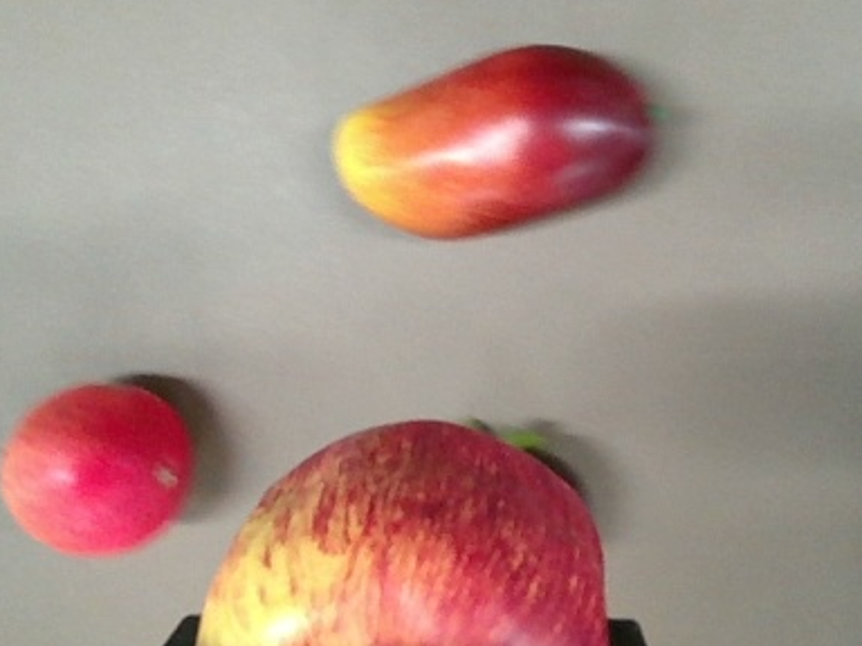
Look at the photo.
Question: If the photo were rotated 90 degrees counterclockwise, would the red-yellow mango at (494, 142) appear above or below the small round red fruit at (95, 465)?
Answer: Above

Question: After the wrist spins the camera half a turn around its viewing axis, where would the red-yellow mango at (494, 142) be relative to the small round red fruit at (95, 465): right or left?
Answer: Left

